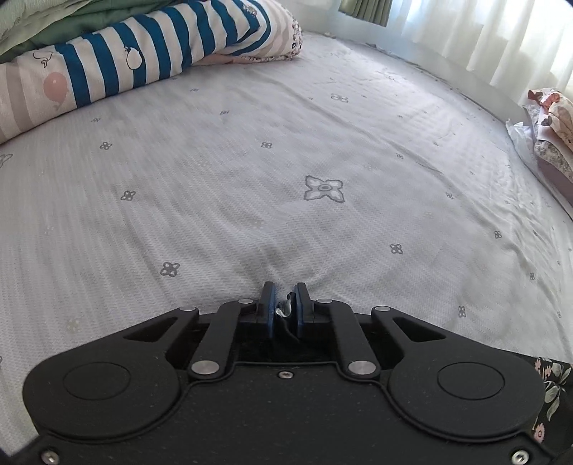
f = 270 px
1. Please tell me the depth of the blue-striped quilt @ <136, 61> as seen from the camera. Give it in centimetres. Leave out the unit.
29.1
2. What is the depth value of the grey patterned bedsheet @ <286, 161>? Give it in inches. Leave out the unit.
10.2
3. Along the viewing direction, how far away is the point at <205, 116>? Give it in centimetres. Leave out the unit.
28.9
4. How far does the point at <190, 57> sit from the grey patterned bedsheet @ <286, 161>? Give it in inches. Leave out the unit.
11.6
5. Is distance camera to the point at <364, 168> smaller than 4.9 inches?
no
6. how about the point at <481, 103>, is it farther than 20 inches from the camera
yes
